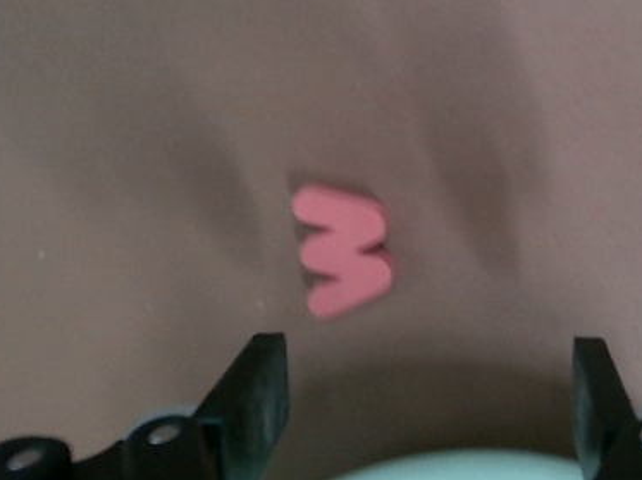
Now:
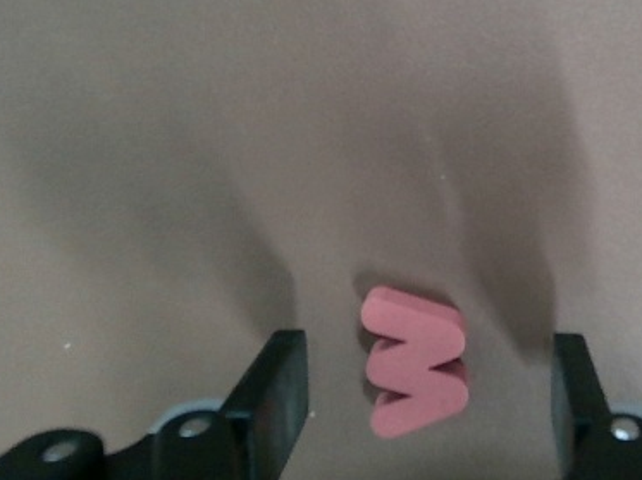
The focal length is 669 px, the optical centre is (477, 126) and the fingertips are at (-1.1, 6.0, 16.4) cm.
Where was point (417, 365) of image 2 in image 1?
[344, 250]
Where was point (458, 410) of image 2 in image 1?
[383, 290]
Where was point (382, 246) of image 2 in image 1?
[313, 151]
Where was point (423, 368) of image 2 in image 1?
[349, 252]
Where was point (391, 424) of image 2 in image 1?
[324, 304]
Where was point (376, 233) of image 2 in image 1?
[308, 142]
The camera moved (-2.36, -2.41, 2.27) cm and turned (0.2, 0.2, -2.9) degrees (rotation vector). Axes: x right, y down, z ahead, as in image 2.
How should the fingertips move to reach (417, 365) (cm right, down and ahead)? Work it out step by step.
Match in image 1: (344, 250)
Lens distortion: small
Without the rotation = (344, 250) rotated by (-0.2, -0.2, 2.9) degrees = (335, 246)
Shift in y = 246 - 365 = -119 px
Pixels from centre = 246 - 126 = 120 px
Depth = (focal length × move down - pixels from centre × move ahead) / shift = (669 × (-2.41) - 120 × 2.27) / (-119) = (-1612.29 - 272.4) / (-119) = -1884.69 / (-119) = 15.8 cm
Right of the camera = (x - centre x) × depth / focal length = (417 - 477) × 15.8 / 669 = -1.4 cm
Down from the camera = (y - centre y) × depth / focal length = (365 - 126) × 15.8 / 669 = 5.6 cm
From the fingertips = (right, down, depth) - fingertips = (-1.4, 5.6, 15.8) - (-1.1, 6.0, 16.4) = (-0.3, -0.4, -0.6) cm
Between the fingers? yes
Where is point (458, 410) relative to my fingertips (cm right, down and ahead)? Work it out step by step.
Match in image 1: (383, 290)
Lens distortion: small
Without the rotation = (383, 290) rotated by (-0.2, -0.2, 2.9) degrees = (372, 288)
Shift in y = 288 - 410 = -122 px
Pixels from centre = 288 - 126 = 162 px
Depth = (focal length × move down - pixels from centre × move ahead) / shift = (669 × (-2.41) - 162 × 2.27) / (-122) = (-1612.29 - 367.74) / (-122) = -1980.03 / (-122) = 16.2 cm
Right of the camera = (x - centre x) × depth / focal length = (458 - 477) × 16.2 / 669 = -0.5 cm
Down from the camera = (y - centre y) × depth / focal length = (410 - 126) × 16.2 / 669 = 6.9 cm
From the fingertips = (right, down, depth) - fingertips = (-0.5, 6.9, 16.2) - (-1.1, 6.0, 16.4) = (0.6, 0.9, -0.2) cm
Between the fingers? yes
